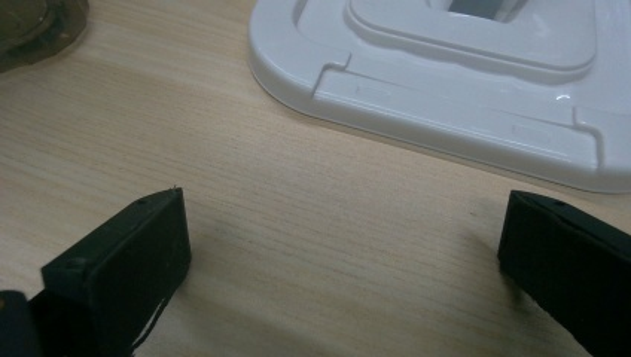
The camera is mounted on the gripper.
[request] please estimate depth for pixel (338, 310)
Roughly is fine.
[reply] 4 in
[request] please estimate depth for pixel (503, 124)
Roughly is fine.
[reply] 4 in
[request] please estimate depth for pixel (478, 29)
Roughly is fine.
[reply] 5 in
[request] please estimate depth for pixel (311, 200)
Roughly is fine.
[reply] 4 in
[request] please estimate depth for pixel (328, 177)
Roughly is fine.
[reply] 4 in
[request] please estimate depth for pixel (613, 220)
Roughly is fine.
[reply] 4 in
